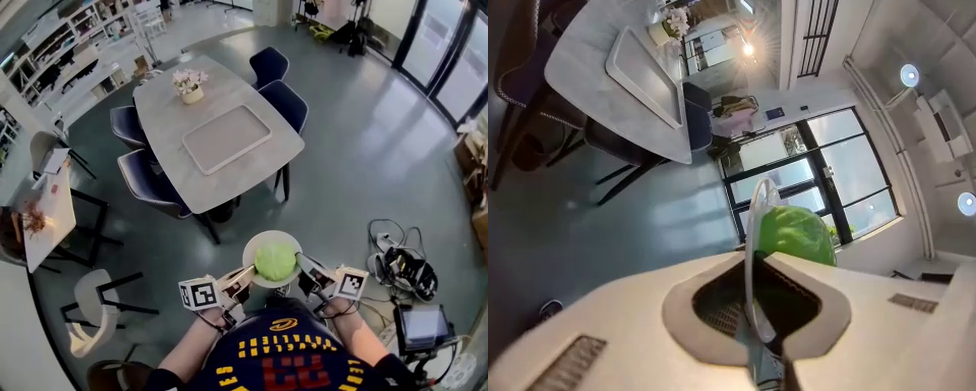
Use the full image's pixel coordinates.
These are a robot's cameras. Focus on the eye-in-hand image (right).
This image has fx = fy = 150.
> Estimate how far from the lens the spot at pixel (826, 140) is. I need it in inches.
approx. 143.3 in
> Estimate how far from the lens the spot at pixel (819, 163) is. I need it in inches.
approx. 144.2 in
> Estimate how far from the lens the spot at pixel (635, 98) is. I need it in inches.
approx. 15.6 in
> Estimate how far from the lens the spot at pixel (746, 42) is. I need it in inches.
approx. 155.8 in
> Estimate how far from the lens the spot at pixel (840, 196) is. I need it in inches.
approx. 137.4 in
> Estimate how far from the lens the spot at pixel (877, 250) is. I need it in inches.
approx. 114.4 in
